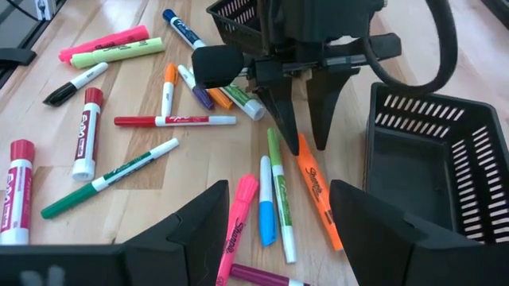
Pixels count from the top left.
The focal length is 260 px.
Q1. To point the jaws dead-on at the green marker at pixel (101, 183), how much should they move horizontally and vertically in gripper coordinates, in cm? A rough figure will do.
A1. To center the green marker at pixel (101, 183) on the tool axis, the gripper moves 16 cm left and 6 cm down.

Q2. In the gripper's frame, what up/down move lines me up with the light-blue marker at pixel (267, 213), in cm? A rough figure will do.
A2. The up/down move of the end effector in its own frame that lines it up with the light-blue marker at pixel (267, 213) is 8 cm down.

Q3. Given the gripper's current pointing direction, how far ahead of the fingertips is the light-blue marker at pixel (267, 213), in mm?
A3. The axial distance from the jaws to the light-blue marker at pixel (267, 213) is 97 mm.

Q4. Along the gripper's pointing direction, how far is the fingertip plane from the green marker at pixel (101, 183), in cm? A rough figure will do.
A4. In the gripper's forward direction, the gap from the tips to the green marker at pixel (101, 183) measures 12 cm.

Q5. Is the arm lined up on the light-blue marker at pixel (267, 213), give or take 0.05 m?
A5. no

